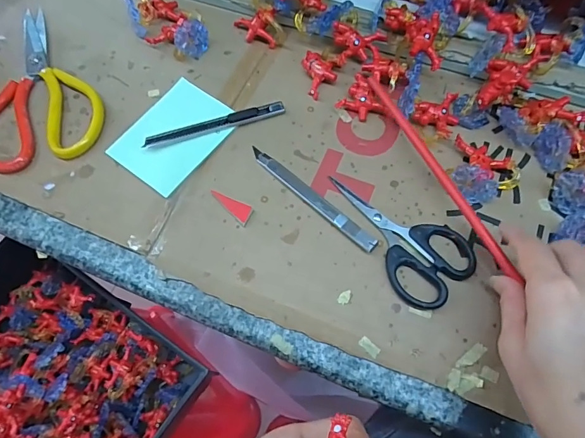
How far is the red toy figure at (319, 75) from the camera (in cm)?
37.3
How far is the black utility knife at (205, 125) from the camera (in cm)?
35.3
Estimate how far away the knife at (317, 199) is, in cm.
32.4
